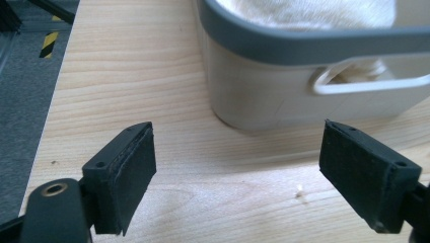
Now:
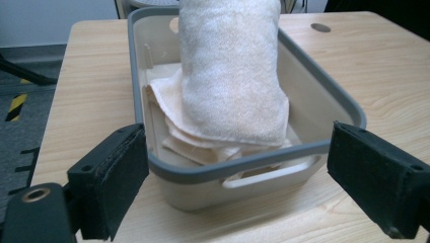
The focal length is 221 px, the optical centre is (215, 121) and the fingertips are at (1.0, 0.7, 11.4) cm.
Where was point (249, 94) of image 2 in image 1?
out of view
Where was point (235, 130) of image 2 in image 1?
[337, 10]
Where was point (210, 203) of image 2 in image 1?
[276, 121]
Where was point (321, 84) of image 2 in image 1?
out of view
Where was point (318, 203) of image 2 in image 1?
[413, 143]
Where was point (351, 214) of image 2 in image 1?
out of view
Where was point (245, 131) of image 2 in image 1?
[352, 13]
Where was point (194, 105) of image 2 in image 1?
out of view
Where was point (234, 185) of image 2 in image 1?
[325, 91]
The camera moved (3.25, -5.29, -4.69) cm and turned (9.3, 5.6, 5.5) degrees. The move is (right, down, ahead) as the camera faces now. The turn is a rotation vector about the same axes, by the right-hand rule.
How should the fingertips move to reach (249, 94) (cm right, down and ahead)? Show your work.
In image 1: out of view, so can't triangulate
Depth ≈ 19.1 cm
Right of the camera = (x - centre x) * depth / focal length = (249 - 215) * 19.1 / 221 = 2.9 cm
Down from the camera = (y - centre y) * depth / focal length = (94 - 121) * 19.1 / 221 = -2.3 cm
From the fingertips = (right, down, depth) - fingertips = (2.9, -2.3, 19.1) - (1.0, 0.7, 11.4) = (1.9, -3.0, 7.7) cm
Between the fingers? no
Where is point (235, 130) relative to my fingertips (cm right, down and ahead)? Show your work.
In image 1: (337, 10)
Lens distortion: small
Without the rotation = (337, 10) rotated by (-9.3, -5.6, -5.5) degrees = (295, 47)
Disparity in y = 47 - 130 = -83 px
Pixels from centre = 47 - 121 = -74 px
Depth = (focal length * move down - pixels from centre * move ahead) / disparity = (221 * (-5.29) - (-74) * (-4.69)) / (-83) = (-1169.09 - 347.06) / (-83) = -1516.15 / (-83) = 18.3 cm
Right of the camera = (x - centre x) * depth / focal length = (235 - 215) * 18.3 / 221 = 1.7 cm
Down from the camera = (y - centre y) * depth / focal length = (130 - 121) * 18.3 / 221 = 0.7 cm
From the fingertips = (right, down, depth) - fingertips = (1.7, 0.7, 18.3) - (1.0, 0.7, 11.4) = (0.7, 0.0, 6.9) cm
Between the fingers? no
